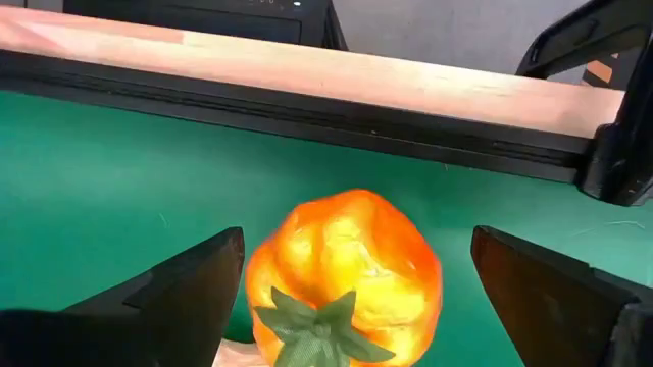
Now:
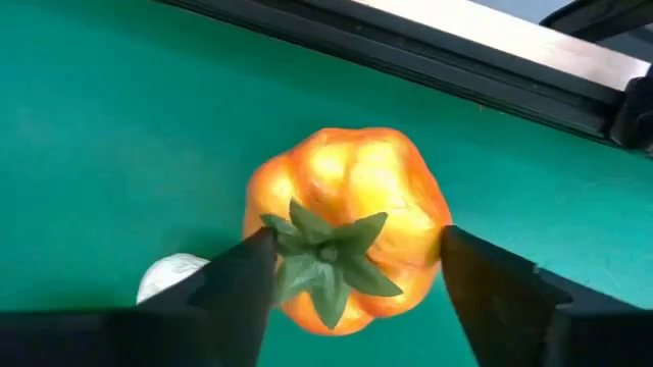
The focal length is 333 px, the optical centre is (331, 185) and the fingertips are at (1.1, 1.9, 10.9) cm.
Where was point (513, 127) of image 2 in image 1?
[486, 182]
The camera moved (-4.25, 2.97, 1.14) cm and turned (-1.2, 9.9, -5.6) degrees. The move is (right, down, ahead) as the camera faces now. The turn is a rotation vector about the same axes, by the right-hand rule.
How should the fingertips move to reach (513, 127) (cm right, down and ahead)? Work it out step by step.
In image 1: (486, 182)
Lens distortion: small
With the camera's turn undone = (486, 182) rotated by (1.2, -9.9, 5.6) degrees = (421, 187)
Shift in x = 421 − 513 = -92 px
Pixels from centre = 421 − 331 = 90 px
Depth = (focal length × move right − pixels from centre × move ahead) / shift = (333 × (-4.25) − 90 × 1.14) / (-92) = (-1415.25 − 102.6) / (-92) = -1517.85 / (-92) = 16.5 cm
Right of the camera = (x − centre x) × depth / focal length = (513 − 331) × 16.5 / 333 = 9.0 cm
Down from the camera = (y − centre y) × depth / focal length = (127 − 185) × 16.5 / 333 = -2.9 cm
Offset = (right, down, depth) − fingertips = (9.0, -2.9, 16.5) − (1.1, 1.9, 10.9) = (7.9, -4.8, 5.6) cm
Between the fingers? no
